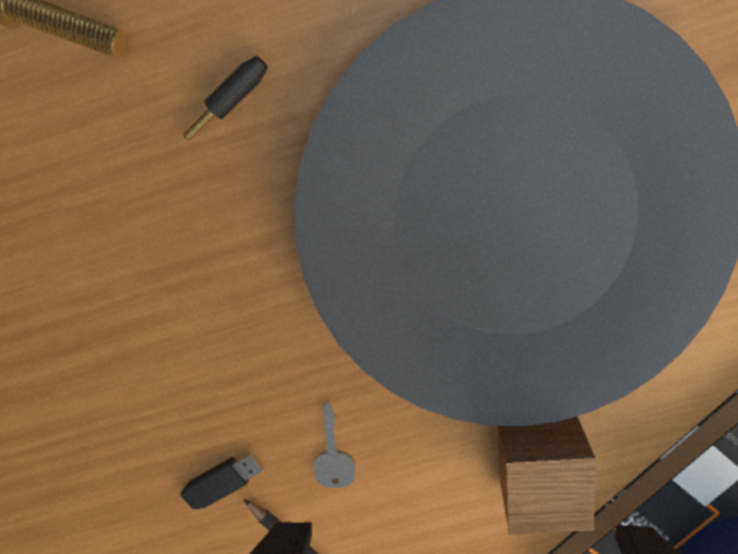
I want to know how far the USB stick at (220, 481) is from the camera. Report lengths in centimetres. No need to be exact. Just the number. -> 34
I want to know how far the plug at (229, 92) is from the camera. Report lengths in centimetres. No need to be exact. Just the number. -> 27
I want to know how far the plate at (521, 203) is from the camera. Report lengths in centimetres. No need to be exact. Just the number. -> 28
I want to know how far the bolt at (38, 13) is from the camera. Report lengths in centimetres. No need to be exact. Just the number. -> 27
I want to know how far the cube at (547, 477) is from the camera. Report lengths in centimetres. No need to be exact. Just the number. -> 28
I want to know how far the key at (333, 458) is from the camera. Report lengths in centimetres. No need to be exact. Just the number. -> 33
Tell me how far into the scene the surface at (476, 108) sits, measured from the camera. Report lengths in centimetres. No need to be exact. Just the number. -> 27
